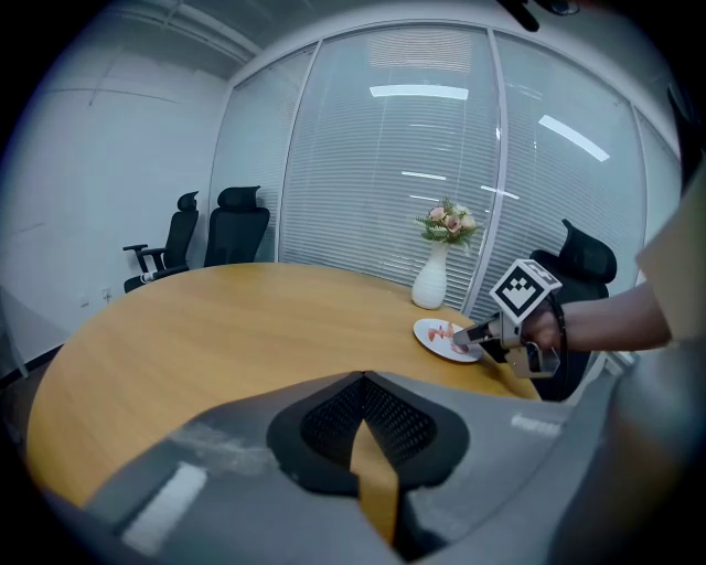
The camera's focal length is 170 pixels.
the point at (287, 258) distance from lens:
99 cm
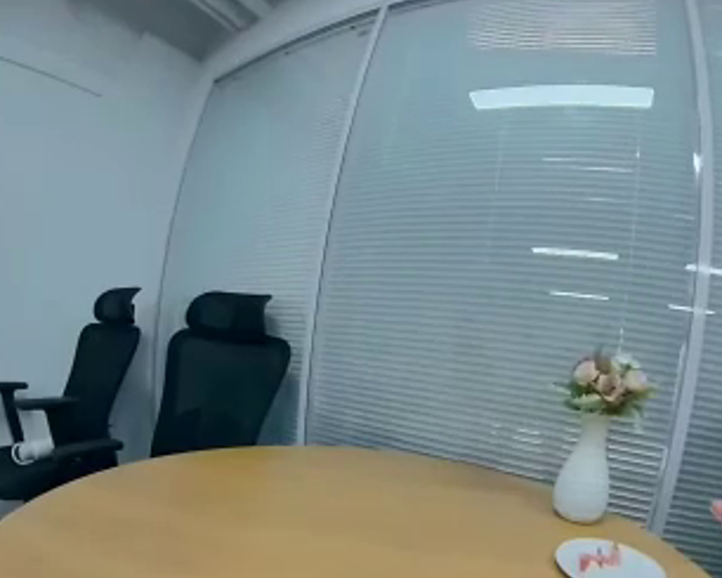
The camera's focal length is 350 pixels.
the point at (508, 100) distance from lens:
101 cm
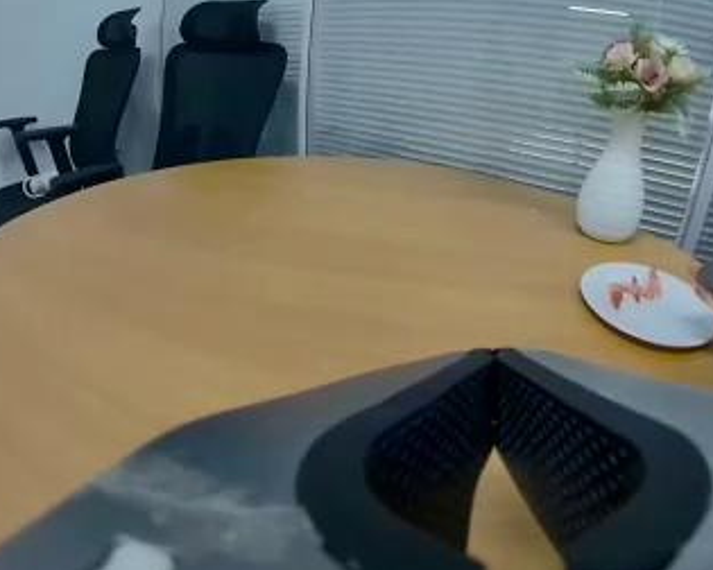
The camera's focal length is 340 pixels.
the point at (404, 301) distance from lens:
33 cm
